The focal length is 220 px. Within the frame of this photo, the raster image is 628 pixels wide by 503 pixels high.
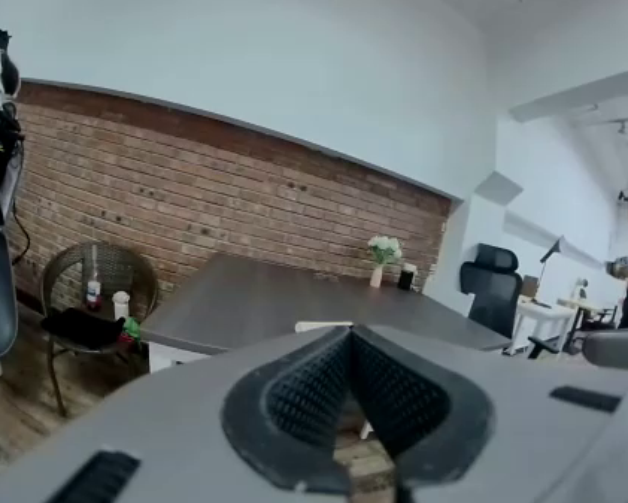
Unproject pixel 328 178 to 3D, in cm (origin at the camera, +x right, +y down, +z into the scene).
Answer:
(8.0, -41.5, 123.6)

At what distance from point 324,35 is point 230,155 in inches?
34.63

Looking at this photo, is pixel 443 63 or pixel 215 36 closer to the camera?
pixel 215 36

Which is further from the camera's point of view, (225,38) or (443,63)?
(443,63)

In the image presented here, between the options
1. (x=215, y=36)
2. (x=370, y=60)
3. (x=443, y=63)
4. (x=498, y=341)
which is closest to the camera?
(x=498, y=341)

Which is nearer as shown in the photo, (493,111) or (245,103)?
(245,103)

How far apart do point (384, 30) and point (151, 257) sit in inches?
76.54

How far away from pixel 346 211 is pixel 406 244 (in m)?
0.476

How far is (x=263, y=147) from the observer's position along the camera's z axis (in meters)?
1.135

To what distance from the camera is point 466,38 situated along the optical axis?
1.070 metres

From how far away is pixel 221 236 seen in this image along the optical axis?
3.874 ft

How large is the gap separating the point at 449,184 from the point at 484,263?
59.4 centimetres

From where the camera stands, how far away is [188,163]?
1.077 metres

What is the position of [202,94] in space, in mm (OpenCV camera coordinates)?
(-574, -732, 897)

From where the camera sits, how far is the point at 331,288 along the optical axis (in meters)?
1.054

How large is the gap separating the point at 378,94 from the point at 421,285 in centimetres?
129.6

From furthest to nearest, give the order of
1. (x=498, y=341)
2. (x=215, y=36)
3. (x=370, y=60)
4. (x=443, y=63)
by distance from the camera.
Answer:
(x=443, y=63) → (x=370, y=60) → (x=215, y=36) → (x=498, y=341)

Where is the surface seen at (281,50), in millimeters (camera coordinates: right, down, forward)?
(-211, -1043, 908)

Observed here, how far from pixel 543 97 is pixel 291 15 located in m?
1.639

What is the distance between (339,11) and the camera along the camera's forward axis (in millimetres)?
896

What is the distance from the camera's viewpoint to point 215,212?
3.784 ft

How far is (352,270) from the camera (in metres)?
1.365

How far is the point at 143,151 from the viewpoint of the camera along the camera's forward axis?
1014 millimetres
